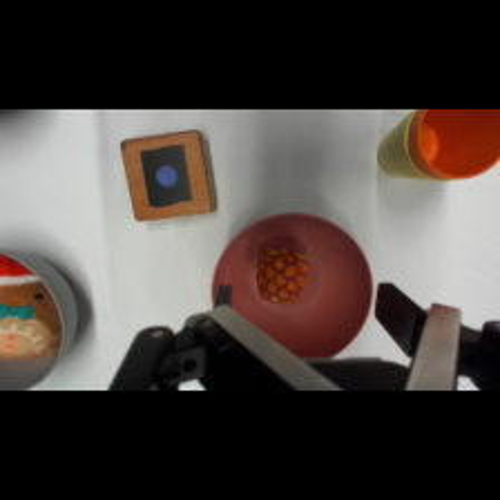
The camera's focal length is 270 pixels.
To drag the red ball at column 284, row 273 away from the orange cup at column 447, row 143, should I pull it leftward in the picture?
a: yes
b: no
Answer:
a
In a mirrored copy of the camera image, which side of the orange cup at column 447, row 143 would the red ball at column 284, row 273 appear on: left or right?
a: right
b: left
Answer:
a
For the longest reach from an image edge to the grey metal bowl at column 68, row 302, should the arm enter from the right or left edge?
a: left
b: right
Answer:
b
